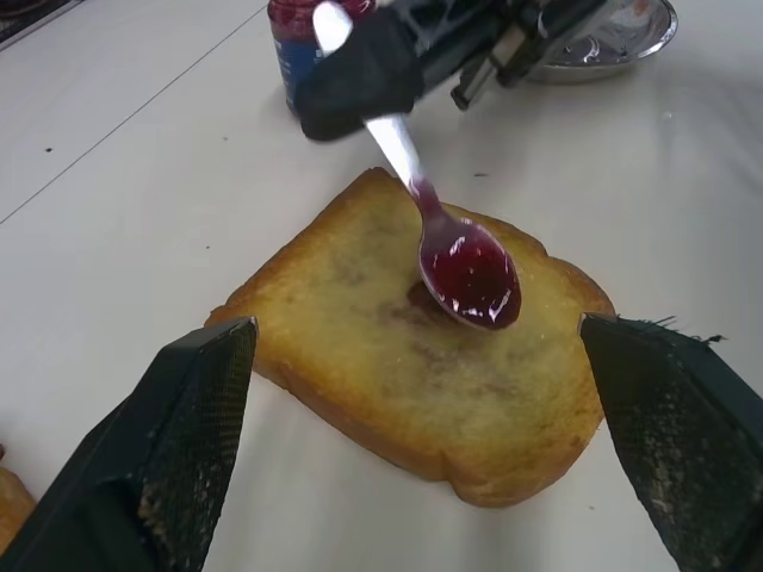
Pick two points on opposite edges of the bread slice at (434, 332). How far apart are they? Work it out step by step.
Real size ≈ 13.6 cm
Opposite edges: (296, 238), (589, 439)
Apparent size = √((589 - 296)² + (439 - 238)²) = 355 px
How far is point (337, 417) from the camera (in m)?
0.165
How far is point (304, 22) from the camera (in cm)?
23.6
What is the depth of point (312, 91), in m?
0.139
